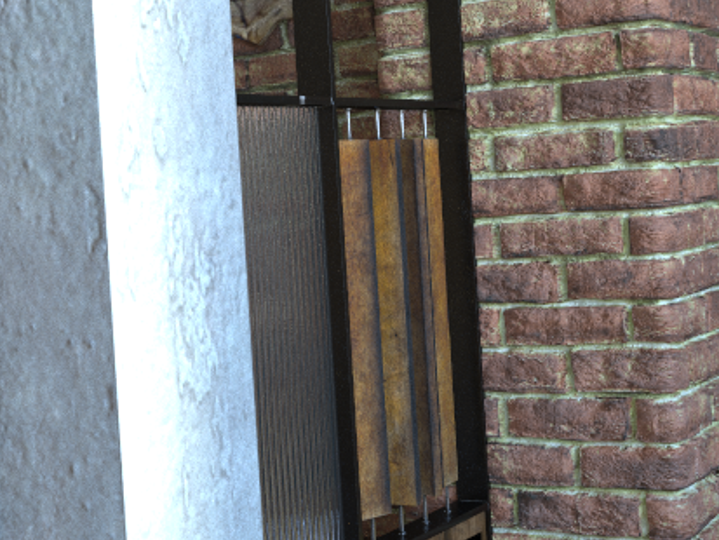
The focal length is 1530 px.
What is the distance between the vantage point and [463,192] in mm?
2291

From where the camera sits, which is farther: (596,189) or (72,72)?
(596,189)

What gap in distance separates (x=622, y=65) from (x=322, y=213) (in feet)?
1.70

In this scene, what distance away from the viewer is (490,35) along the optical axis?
226 cm

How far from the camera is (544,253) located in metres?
2.25

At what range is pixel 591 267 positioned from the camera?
2.21 m

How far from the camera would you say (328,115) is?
6.37 ft

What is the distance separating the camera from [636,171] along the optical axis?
2173 mm

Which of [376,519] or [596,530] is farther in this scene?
[376,519]

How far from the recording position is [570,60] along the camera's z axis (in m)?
2.20

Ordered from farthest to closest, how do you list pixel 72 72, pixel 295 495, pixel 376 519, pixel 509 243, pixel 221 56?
1. pixel 376 519
2. pixel 509 243
3. pixel 295 495
4. pixel 221 56
5. pixel 72 72

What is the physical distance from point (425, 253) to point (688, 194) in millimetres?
399

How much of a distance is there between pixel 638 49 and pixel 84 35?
1154 millimetres

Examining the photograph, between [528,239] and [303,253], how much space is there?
0.47 meters

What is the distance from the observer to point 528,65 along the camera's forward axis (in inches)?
88.0

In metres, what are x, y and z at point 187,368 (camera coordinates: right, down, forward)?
(-0.14, 0.08, 1.27)

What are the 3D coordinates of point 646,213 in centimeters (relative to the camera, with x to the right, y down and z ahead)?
(40, -8, 218)

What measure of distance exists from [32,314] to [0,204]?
0.31 ft

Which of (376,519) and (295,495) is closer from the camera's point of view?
(295,495)

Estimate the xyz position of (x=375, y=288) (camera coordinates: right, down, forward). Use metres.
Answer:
(0.02, 0.02, 2.05)

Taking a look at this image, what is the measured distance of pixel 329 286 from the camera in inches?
77.2

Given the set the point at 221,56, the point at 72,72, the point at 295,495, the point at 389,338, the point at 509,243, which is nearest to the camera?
the point at 72,72

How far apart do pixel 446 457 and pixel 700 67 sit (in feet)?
2.26
